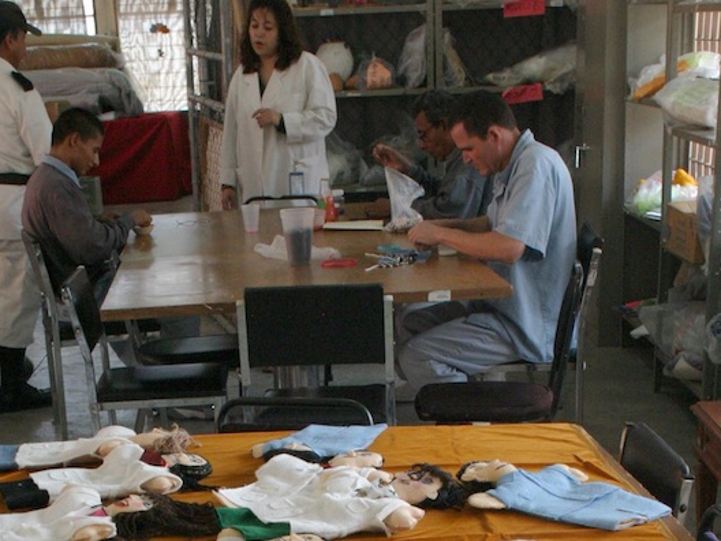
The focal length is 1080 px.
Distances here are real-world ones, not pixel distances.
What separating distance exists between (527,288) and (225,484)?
1713 mm

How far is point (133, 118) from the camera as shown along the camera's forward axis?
8.98 meters

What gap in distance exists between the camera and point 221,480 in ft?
6.60

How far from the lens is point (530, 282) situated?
3483mm

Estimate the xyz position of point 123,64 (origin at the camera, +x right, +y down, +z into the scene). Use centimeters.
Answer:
(-215, -186, 974)

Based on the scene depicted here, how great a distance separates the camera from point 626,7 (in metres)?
5.04

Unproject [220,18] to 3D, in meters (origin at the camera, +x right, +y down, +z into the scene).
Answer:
(-0.72, -1.30, 5.57)

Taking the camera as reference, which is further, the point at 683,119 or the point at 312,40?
the point at 312,40

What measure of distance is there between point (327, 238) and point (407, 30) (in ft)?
7.85

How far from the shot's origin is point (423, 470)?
6.48 feet

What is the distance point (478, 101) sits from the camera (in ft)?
11.5

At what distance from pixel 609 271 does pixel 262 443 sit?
11.3ft

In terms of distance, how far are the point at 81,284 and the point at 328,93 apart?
6.68 feet

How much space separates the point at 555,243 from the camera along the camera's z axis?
349 centimetres

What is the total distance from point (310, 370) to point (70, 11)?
792cm

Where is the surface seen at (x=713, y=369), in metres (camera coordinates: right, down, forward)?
(1.31, 0.37, 4.06)

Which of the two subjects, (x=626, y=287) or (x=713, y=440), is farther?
(x=626, y=287)

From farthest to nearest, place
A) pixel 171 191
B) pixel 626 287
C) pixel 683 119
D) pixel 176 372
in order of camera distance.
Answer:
pixel 171 191
pixel 626 287
pixel 683 119
pixel 176 372

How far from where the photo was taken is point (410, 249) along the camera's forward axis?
3.62 meters

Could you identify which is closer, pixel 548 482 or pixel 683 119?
pixel 548 482

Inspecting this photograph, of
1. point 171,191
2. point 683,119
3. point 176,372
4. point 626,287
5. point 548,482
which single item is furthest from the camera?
point 171,191

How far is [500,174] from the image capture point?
3587mm

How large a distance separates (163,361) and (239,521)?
2075 mm
